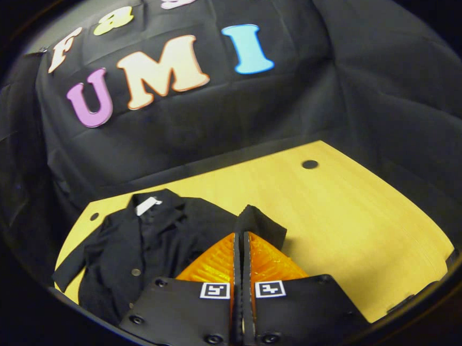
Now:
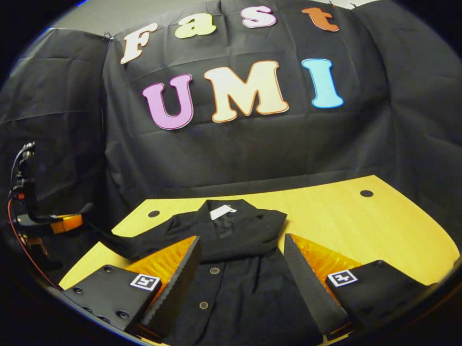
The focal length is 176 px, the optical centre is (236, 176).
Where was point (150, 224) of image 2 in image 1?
[91, 228]
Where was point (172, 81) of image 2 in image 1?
[89, 78]
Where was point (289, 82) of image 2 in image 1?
[208, 53]
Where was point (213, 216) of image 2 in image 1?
[139, 212]
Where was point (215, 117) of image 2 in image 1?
[131, 105]
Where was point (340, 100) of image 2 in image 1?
[269, 63]
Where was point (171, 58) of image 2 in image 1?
[88, 56]
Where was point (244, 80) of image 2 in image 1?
[157, 60]
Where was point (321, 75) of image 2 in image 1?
[246, 40]
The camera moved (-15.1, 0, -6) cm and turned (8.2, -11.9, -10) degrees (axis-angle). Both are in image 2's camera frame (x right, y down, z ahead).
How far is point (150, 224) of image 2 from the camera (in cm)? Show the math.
In image 1: (91, 228)
Lens distortion: too large to triangulate
Estimated depth ≈ 58.8 cm
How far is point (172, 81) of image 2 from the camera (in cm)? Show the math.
In image 1: (89, 78)
Lens distortion: too large to triangulate
Estimated depth ≈ 74.3 cm
